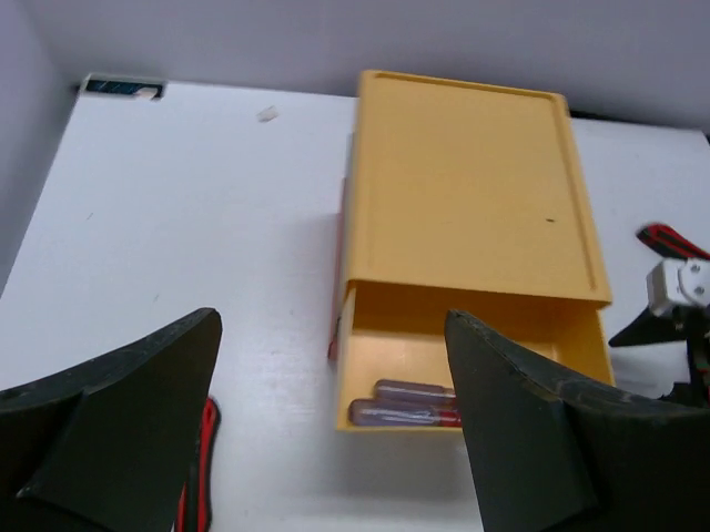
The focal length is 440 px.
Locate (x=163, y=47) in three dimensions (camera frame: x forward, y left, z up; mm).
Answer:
(601, 255, 311)

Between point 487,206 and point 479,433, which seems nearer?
point 479,433

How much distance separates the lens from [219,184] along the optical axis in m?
0.573

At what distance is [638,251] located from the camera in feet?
1.956

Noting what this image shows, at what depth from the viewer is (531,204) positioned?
33.1 centimetres

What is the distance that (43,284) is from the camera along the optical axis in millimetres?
489

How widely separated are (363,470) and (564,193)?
32.0cm

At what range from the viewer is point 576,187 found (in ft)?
1.111

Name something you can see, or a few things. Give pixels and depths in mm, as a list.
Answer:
- open drawer (388,333): 345 mm

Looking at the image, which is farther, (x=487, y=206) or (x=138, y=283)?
(x=138, y=283)

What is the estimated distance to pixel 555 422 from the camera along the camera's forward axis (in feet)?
0.234

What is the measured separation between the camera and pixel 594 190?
637 mm

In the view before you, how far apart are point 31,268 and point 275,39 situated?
0.424 metres

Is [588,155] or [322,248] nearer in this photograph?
[322,248]

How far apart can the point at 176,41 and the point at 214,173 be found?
0.195 metres

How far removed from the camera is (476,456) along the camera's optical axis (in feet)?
0.379

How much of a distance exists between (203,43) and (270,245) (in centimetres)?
30.8

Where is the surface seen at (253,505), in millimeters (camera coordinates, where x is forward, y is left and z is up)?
(414, 89, -226)
